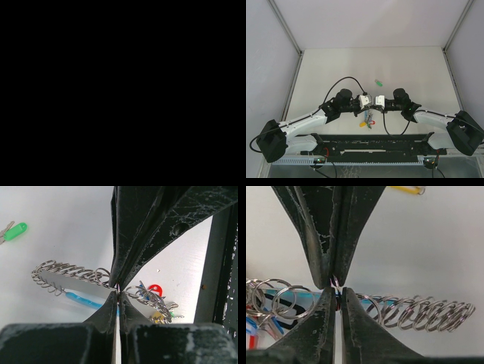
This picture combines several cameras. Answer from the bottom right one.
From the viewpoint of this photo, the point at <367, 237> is 0.310 metres away.
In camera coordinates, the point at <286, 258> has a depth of 0.271 metres.
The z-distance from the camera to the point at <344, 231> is 0.121 metres.
